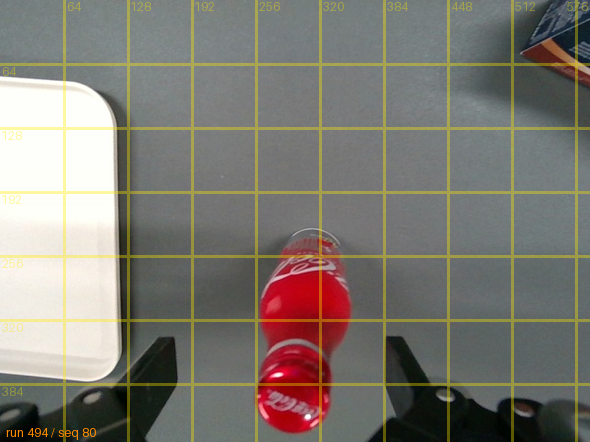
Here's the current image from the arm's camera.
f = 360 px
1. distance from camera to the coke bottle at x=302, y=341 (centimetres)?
14.5 centimeters
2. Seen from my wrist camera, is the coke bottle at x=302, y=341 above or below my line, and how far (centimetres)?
0.5 centimeters up
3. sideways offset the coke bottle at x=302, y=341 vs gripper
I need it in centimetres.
1.1 centimeters right
